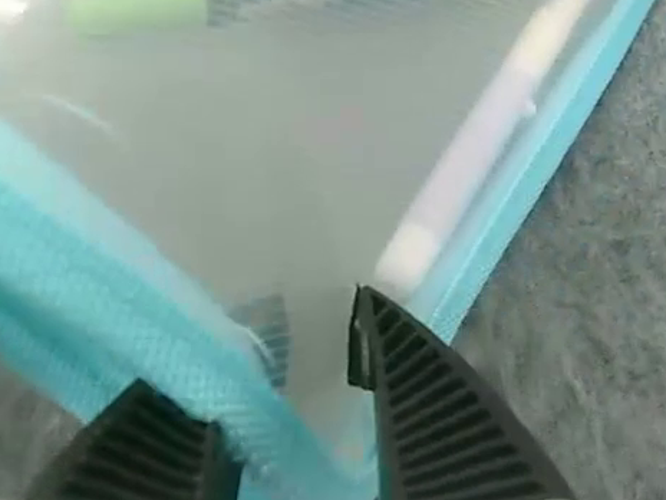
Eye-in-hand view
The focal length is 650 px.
Operator: Which one is closer up, the spot at (533, 209) or the spot at (216, 29)?
Robot: the spot at (216, 29)
Operator: Which is closer to where the photo was taken from, the spot at (282, 233) or the spot at (649, 22)?
Robot: the spot at (282, 233)
Operator: distance camera the stationery @ (139, 7)
Robot: approx. 15.6 cm
Operator: How much distance separates the camera from the spot at (313, 58)?
Robot: approx. 16.5 cm
Operator: How far is the spot at (144, 108) from where the picture was taken?
Robot: approx. 15.5 cm
